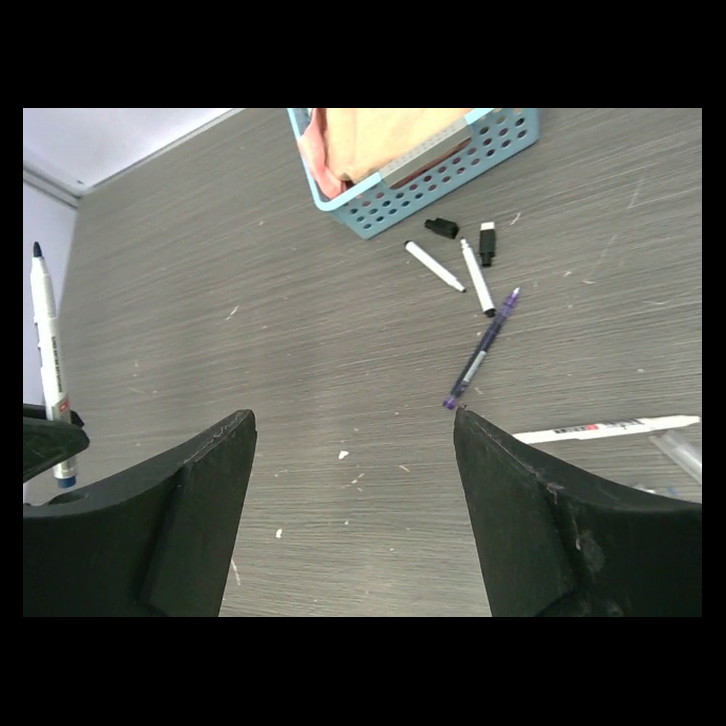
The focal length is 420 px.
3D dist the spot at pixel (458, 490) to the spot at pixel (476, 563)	5.7 cm.
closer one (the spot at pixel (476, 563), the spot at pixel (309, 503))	The spot at pixel (476, 563).
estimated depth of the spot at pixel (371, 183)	35.9 cm.
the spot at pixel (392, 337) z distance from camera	40.8 cm.
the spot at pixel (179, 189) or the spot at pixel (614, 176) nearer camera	The spot at pixel (614, 176).
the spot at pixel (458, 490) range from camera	34.7 cm.
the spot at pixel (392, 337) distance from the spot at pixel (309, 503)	18.2 cm.
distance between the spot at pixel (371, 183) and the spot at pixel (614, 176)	20.3 cm.
